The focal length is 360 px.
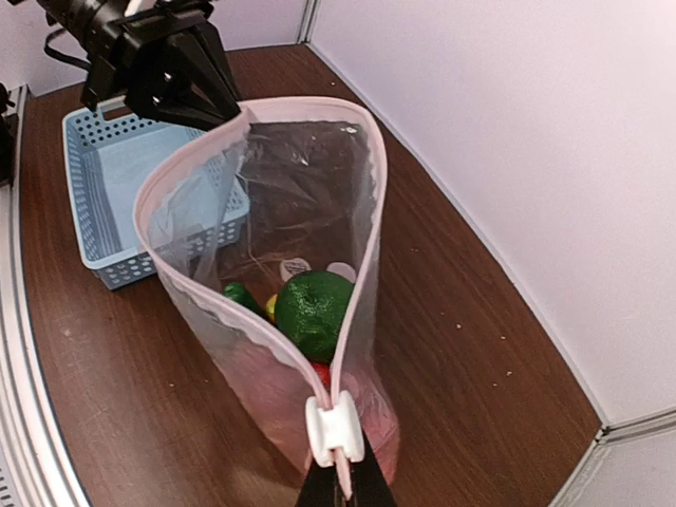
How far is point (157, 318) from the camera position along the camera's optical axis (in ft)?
1.282

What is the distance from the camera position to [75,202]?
0.345 metres

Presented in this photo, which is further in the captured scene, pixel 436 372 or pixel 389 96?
pixel 389 96

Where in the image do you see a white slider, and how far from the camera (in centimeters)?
[336, 431], 7.8 centimeters

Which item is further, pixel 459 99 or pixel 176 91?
pixel 459 99

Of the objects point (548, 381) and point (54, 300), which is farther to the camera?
point (548, 381)

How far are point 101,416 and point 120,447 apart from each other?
41mm

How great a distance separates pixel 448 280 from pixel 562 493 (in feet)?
1.331

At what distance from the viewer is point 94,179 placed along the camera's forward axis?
452mm

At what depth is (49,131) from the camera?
0.475 metres

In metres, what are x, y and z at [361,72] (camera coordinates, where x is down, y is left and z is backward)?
(-0.409, -0.042, -0.750)

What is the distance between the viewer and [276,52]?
77.6cm

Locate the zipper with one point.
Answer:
(307, 101)

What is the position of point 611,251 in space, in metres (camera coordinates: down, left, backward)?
(0.001, -0.409, -0.443)

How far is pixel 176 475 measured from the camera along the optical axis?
0.998 feet

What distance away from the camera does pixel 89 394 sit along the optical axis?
0.315 metres

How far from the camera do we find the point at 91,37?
0.530 ft

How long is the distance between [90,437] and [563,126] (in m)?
0.745

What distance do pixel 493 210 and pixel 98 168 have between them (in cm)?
67.4
